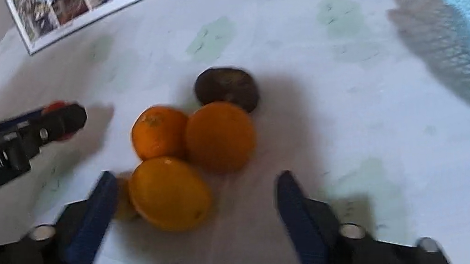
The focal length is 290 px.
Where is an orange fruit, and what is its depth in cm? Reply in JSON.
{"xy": [219, 133], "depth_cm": 14.2}
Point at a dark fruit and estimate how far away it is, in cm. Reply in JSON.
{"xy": [232, 85], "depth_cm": 17.1}
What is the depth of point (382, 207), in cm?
11.0
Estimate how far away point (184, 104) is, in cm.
21.1
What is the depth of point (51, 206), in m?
0.184
